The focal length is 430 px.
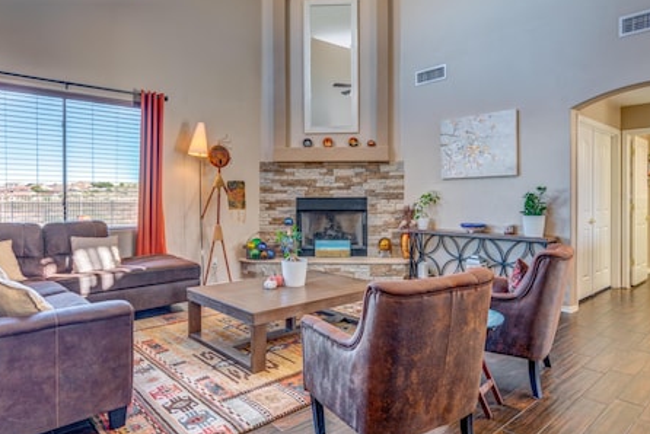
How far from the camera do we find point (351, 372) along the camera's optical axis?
1.88 meters

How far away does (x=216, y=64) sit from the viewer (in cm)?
596

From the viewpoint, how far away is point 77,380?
2182 millimetres

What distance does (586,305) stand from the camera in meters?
4.89

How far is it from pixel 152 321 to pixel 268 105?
137 inches

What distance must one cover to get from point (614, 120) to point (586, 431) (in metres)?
4.69

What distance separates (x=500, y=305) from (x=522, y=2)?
12.7ft

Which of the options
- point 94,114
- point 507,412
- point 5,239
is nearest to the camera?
point 507,412

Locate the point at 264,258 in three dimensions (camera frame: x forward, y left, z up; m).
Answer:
(6.23, 0.86, -0.58)

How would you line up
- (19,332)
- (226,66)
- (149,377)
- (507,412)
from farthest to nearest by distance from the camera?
(226,66) → (149,377) → (507,412) → (19,332)

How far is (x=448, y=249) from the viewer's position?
5843mm

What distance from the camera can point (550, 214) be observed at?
470 centimetres

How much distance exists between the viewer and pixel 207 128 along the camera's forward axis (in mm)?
5890

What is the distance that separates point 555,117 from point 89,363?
478 centimetres

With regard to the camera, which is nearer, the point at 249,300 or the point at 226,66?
the point at 249,300

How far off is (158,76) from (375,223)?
353 cm

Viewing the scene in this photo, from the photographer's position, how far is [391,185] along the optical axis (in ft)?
20.8

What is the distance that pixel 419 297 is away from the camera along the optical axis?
1.72 m

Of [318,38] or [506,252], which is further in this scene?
[318,38]

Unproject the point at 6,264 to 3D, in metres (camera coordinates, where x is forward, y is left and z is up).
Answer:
(3.92, 2.80, -0.41)

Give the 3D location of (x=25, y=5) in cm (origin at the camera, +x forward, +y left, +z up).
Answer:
(446, 307, 219)

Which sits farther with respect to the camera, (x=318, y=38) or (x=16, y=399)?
(x=318, y=38)

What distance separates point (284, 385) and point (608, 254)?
15.8ft
